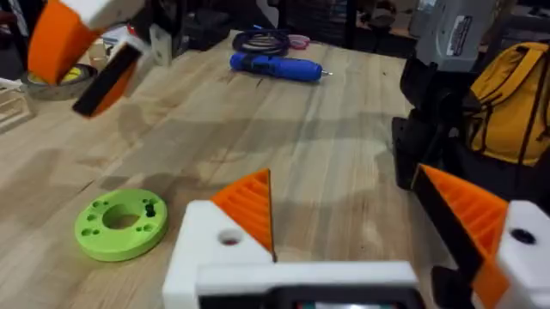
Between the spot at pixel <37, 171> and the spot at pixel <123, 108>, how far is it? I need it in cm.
I'd say 17.9 centimetres.
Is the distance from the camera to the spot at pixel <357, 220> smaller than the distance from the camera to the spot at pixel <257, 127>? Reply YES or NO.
YES
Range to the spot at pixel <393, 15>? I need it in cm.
Approximately 164.7 centimetres.
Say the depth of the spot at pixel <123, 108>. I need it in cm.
Around 53.9 centimetres.
